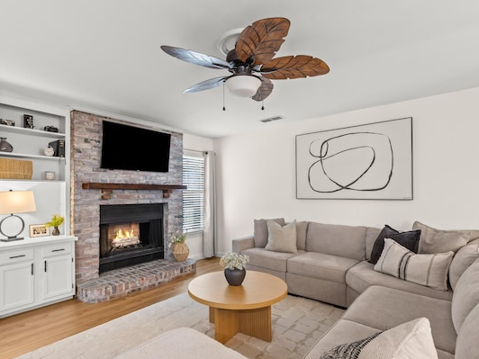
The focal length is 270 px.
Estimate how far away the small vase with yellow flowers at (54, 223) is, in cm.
358.2
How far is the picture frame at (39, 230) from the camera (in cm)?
352.0
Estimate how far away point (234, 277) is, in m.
2.61
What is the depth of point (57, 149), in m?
3.67
